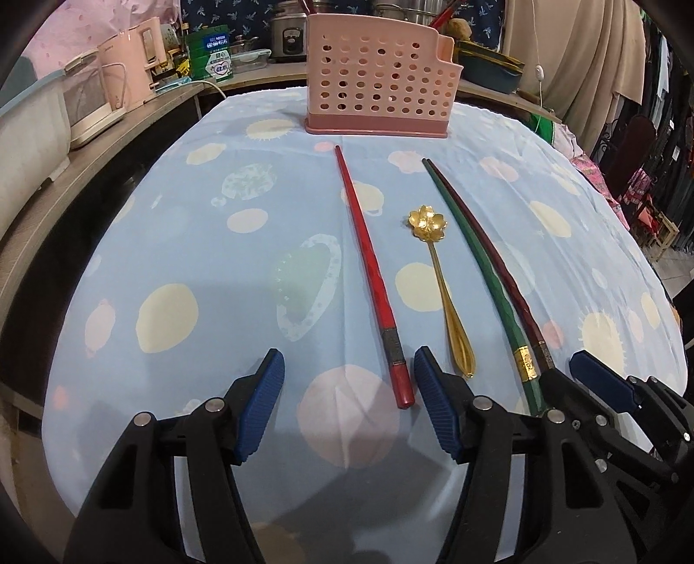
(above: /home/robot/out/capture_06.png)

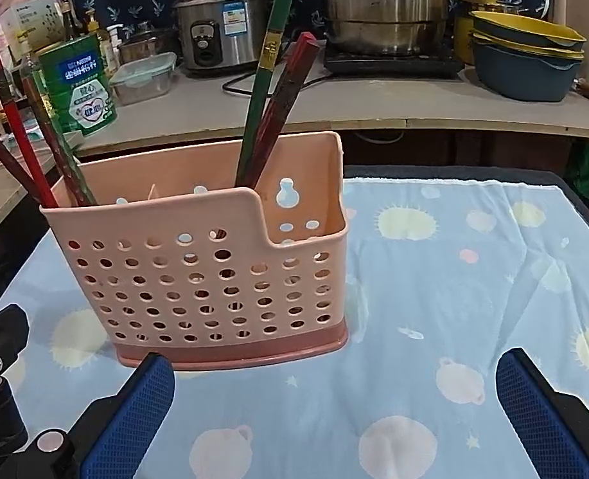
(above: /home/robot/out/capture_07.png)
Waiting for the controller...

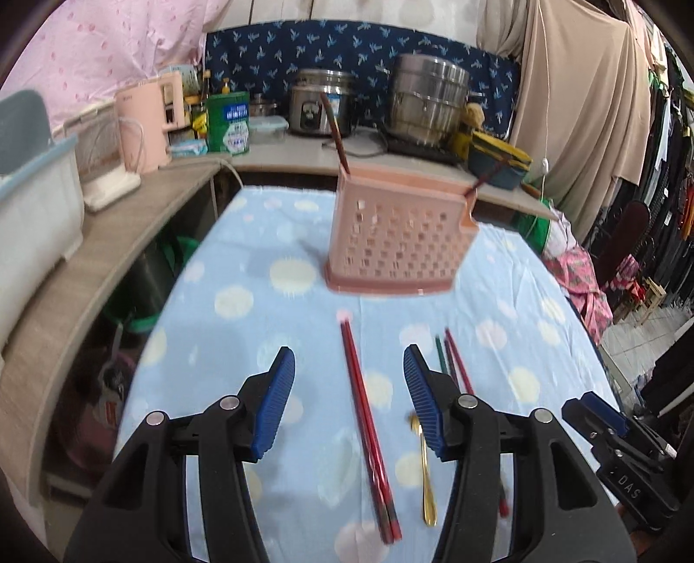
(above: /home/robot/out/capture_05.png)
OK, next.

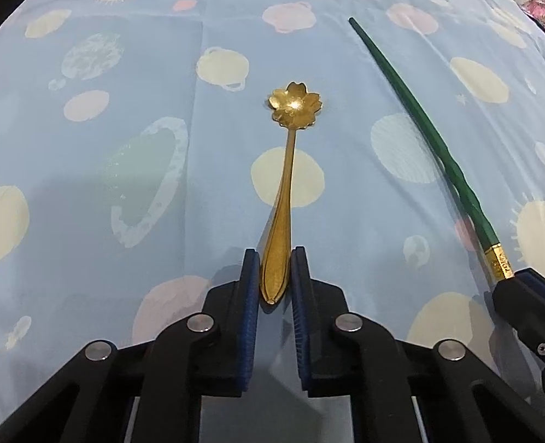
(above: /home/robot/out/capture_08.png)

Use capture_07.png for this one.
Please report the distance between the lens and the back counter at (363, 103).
62.9 cm
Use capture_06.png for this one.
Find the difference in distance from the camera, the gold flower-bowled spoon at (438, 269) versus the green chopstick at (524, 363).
4.2 cm
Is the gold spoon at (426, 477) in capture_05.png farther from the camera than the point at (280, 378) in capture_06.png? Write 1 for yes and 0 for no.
1
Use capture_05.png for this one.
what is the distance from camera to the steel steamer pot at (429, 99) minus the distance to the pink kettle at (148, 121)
25.4 cm
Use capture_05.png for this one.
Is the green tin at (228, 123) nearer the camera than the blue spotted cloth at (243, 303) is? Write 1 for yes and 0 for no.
0
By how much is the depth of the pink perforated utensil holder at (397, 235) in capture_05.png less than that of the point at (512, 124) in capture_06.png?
13.4 cm
